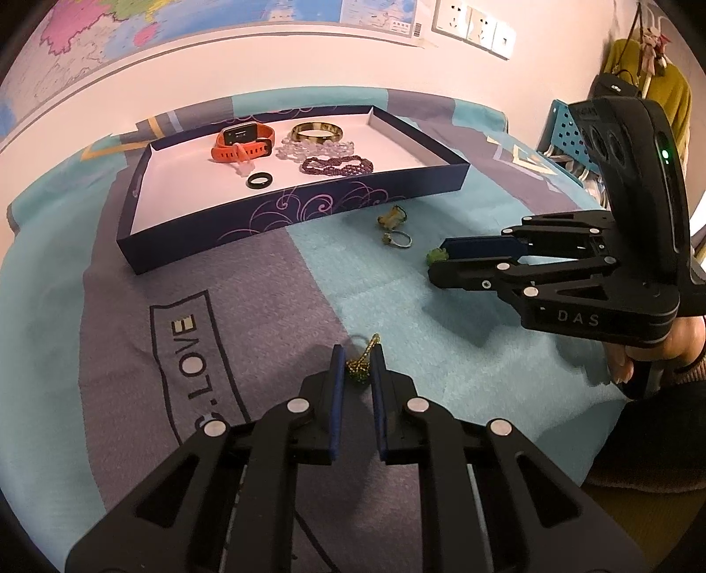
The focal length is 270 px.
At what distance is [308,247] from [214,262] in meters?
0.063

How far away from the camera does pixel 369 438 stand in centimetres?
10.7

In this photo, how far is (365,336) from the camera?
14.0 centimetres

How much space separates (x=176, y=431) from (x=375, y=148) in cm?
31.4

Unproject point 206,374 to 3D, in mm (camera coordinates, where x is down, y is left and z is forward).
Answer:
(44, 73, 113)

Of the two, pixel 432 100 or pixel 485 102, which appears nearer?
pixel 432 100

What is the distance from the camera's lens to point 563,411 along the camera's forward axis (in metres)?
0.117

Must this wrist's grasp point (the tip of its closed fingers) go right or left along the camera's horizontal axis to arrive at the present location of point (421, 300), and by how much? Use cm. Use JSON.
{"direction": "right", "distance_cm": 4.0}

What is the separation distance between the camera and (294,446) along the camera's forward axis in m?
0.066

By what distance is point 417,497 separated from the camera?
0.294 ft

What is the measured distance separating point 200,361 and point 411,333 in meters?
0.112

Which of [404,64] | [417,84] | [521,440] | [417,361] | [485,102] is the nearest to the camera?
[521,440]

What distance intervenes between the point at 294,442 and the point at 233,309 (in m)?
0.092

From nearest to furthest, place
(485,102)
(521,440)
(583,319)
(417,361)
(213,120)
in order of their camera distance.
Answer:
(521,440) → (583,319) → (417,361) → (213,120) → (485,102)

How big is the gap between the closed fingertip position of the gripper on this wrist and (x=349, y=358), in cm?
0.3

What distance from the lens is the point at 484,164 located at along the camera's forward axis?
31.0 cm

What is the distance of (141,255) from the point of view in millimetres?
132

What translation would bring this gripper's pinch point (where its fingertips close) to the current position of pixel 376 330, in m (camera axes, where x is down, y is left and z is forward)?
(-0.011, -0.011, 0.012)

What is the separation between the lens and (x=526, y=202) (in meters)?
0.264

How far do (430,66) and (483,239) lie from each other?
439 mm

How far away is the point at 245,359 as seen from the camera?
122 mm

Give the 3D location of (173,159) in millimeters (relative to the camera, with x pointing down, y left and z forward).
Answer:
(-141, 206, 231)

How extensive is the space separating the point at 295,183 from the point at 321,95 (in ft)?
0.751

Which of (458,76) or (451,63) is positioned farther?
(458,76)

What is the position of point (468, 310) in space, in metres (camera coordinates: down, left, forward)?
(0.016, -0.070, 0.158)

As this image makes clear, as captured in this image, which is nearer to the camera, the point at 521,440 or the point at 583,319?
the point at 521,440

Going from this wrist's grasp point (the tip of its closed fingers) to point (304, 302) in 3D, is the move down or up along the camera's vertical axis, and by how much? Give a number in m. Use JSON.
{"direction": "up", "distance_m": 0.025}
